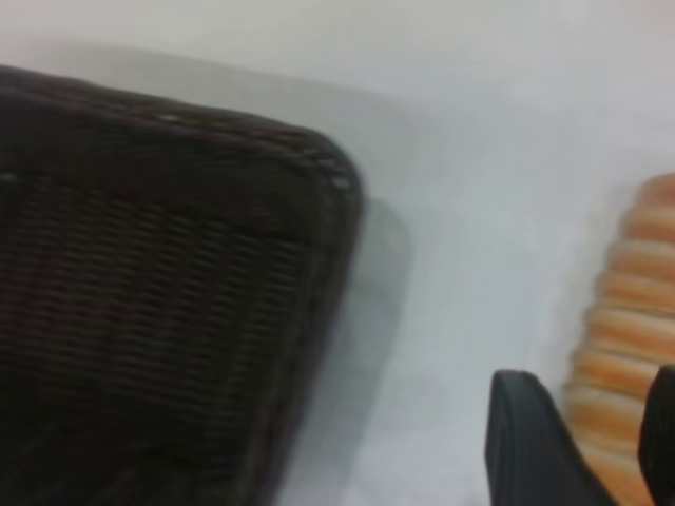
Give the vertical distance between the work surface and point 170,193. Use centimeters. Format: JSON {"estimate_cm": 2.9}
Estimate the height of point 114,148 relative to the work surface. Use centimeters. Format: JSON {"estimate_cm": 6.8}
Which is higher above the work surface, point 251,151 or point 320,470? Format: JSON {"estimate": "point 251,151"}
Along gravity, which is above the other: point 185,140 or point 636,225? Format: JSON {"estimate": "point 185,140"}
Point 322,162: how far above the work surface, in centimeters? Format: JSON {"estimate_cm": 9.5}
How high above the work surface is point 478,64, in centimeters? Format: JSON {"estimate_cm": 0.0}
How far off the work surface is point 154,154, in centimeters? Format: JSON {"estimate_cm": 7.1}
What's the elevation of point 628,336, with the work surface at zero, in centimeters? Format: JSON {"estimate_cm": 3.9}
